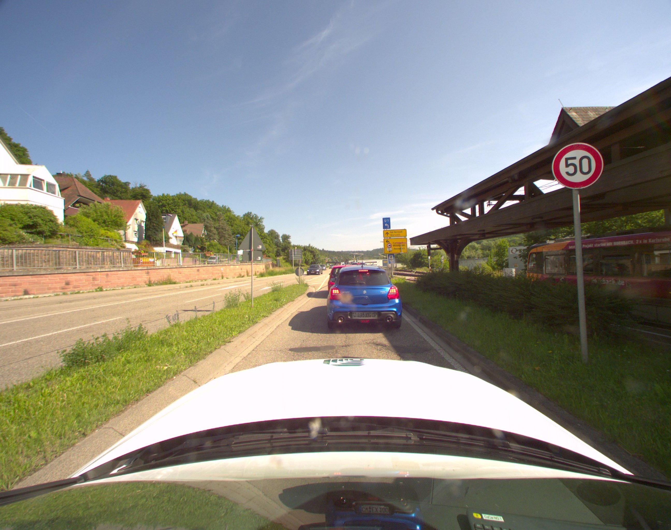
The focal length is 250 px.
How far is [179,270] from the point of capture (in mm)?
20162

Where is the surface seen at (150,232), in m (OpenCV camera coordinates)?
(-38.72, -6.23, 51.27)

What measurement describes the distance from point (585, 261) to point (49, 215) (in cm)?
3742

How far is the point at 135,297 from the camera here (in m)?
12.3

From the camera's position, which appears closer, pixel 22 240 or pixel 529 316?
pixel 529 316

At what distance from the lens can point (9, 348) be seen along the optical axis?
15.8 ft

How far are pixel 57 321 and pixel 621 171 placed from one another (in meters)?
13.4

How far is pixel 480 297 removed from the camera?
7.22 m

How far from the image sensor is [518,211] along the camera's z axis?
657 centimetres

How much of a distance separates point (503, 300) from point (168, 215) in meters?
81.1

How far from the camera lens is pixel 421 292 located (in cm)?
1082

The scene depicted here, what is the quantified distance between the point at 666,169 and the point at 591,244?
14397 mm

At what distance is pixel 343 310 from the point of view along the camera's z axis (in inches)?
217

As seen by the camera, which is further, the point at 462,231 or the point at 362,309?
the point at 462,231

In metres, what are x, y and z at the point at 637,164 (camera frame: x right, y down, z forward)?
(4.48, -1.47, 3.78)

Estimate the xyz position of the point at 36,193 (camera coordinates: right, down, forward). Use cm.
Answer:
(-2772, -626, 2290)

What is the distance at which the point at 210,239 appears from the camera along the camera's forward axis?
73.1m

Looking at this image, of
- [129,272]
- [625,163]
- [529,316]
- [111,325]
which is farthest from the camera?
[129,272]

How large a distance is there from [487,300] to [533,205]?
2643mm

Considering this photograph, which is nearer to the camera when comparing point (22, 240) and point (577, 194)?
point (577, 194)

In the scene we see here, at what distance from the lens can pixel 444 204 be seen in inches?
494

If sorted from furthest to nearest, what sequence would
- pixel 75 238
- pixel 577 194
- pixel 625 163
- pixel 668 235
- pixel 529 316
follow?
pixel 75 238 > pixel 668 235 > pixel 529 316 > pixel 577 194 > pixel 625 163

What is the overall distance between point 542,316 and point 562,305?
18.0 inches
